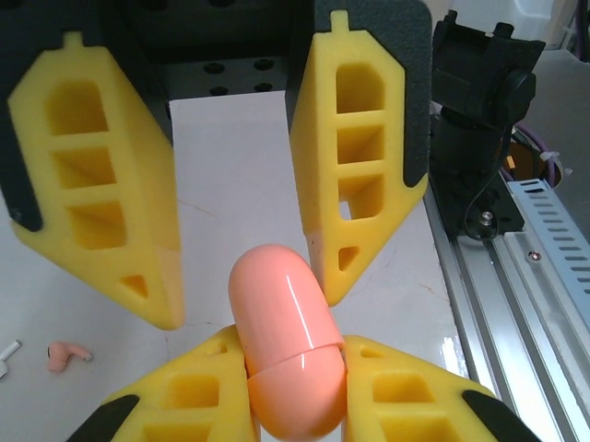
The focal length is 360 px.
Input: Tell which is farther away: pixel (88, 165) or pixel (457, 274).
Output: pixel (457, 274)
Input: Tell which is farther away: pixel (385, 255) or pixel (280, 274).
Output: pixel (385, 255)
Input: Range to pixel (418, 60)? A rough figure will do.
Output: 8 cm
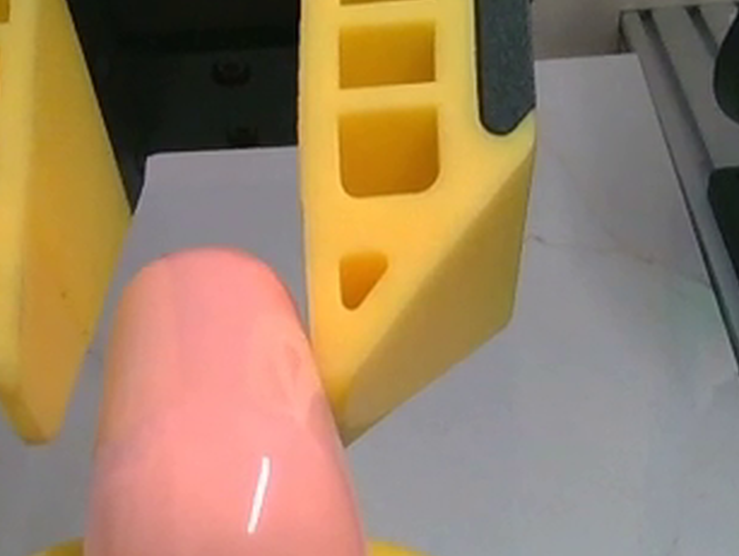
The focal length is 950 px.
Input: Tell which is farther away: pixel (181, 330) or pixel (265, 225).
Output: pixel (265, 225)
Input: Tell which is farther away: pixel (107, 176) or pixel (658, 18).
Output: pixel (658, 18)
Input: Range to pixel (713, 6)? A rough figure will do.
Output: 66 cm
